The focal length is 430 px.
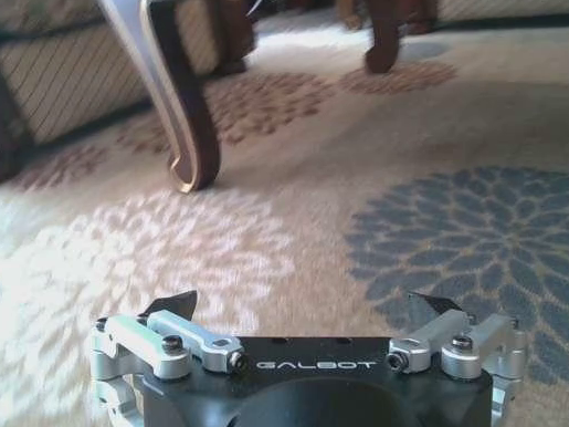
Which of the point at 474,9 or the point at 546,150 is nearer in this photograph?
the point at 546,150

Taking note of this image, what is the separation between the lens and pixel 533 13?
4.154 feet

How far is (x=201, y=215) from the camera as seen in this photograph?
0.653m

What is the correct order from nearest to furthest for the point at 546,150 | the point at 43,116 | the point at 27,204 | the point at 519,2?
the point at 546,150 → the point at 27,204 → the point at 43,116 → the point at 519,2

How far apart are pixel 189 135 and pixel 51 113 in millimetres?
516

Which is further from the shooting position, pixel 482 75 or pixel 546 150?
pixel 482 75

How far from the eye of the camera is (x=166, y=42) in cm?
60.3

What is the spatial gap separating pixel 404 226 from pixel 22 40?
0.880 metres

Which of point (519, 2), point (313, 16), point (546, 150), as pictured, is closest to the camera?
point (546, 150)

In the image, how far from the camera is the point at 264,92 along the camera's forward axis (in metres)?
1.170

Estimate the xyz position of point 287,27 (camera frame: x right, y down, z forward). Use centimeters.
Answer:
(1.5, -93.1, 212.3)

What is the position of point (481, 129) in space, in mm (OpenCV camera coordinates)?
(341, -145, 747)

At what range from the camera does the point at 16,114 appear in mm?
914

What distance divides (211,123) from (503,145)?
0.465 metres

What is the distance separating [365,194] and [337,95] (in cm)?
49.1

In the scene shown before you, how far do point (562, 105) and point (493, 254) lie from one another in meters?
0.477

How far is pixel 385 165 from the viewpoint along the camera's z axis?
692 mm

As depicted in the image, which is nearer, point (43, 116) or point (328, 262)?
point (328, 262)

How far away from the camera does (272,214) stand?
0.621 metres

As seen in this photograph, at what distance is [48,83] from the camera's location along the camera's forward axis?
95.6 centimetres

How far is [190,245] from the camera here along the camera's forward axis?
58.9 centimetres

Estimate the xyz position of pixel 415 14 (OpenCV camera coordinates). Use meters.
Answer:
(0.447, -0.676, 1.447)

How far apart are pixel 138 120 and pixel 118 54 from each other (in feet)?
0.561
